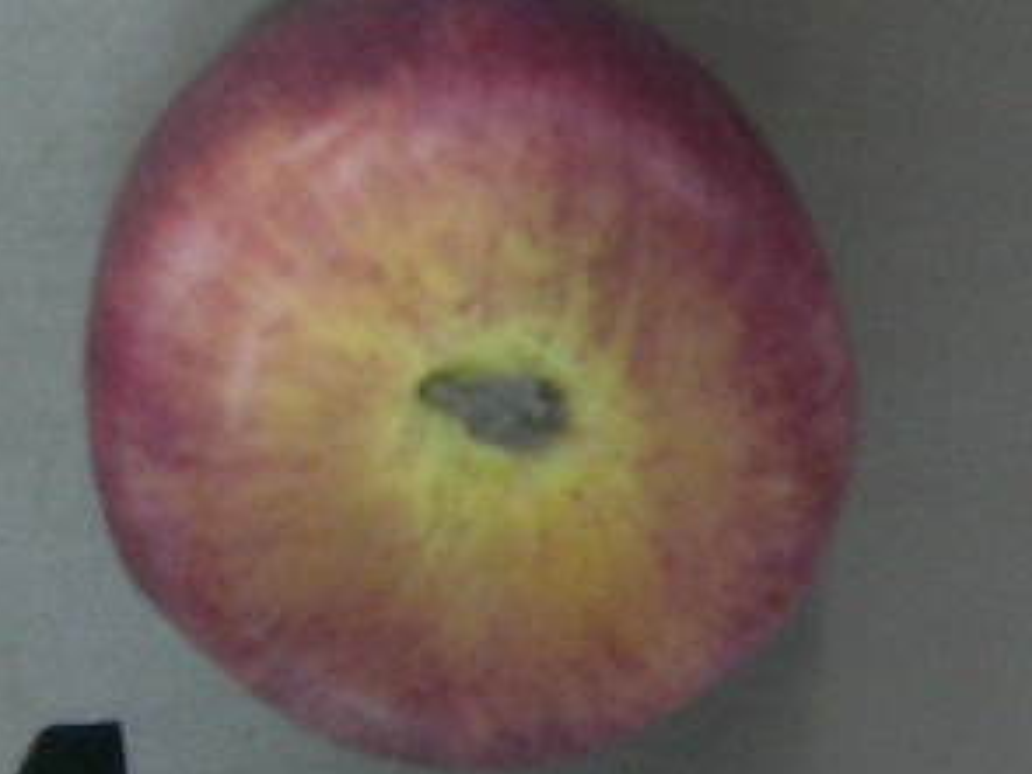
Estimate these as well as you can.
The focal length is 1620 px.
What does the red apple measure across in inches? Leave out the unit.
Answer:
2.7
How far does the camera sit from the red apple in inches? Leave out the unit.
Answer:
5.5
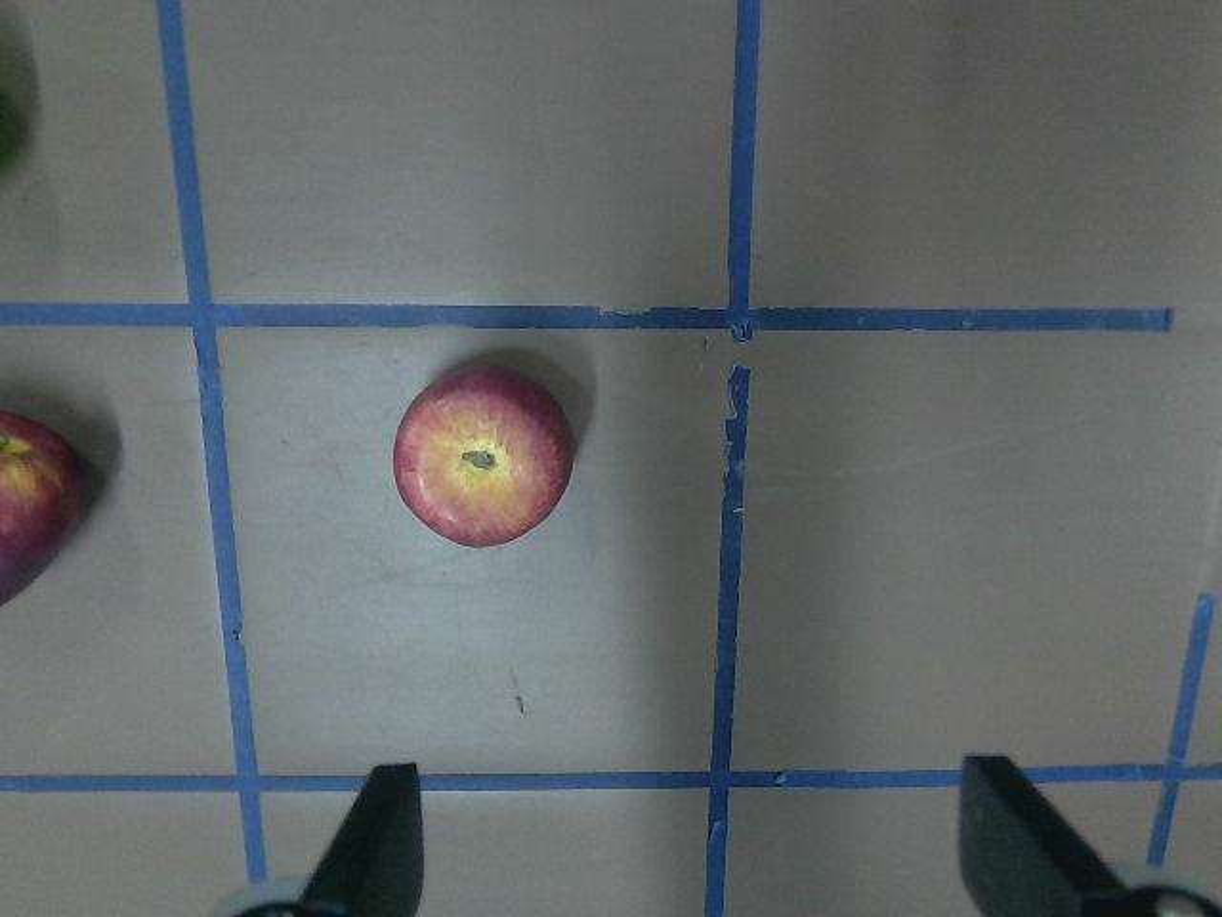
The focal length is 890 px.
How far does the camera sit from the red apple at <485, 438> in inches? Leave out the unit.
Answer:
13.8
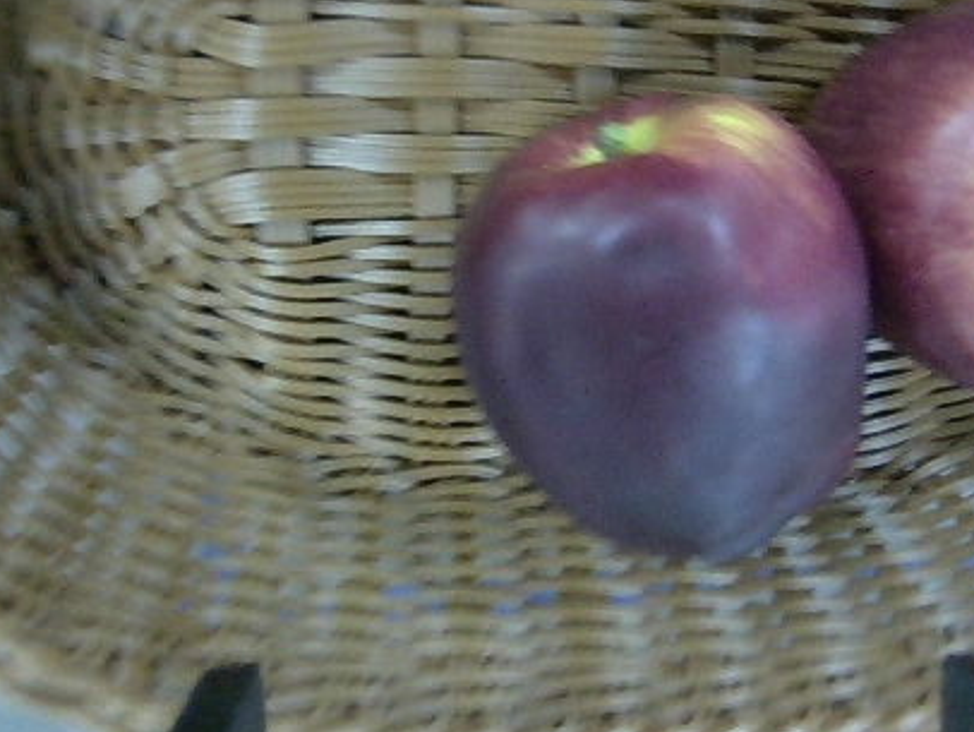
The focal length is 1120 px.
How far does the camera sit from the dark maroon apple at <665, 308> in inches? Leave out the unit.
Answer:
7.3
